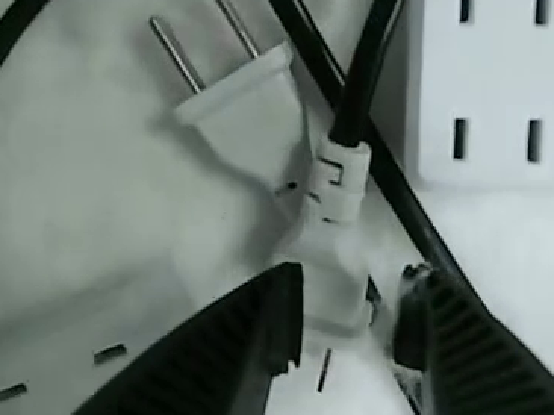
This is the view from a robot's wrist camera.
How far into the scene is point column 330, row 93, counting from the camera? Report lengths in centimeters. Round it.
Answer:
Looks like 13 cm.
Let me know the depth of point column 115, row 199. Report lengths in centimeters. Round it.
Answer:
Close to 14 cm.
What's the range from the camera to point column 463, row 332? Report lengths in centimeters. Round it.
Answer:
11 cm or so.
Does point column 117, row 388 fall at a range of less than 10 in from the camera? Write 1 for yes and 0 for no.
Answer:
1
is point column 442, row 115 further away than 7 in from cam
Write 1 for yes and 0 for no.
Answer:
0
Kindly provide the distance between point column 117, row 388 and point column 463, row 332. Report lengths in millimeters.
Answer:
It comes to 54 mm.
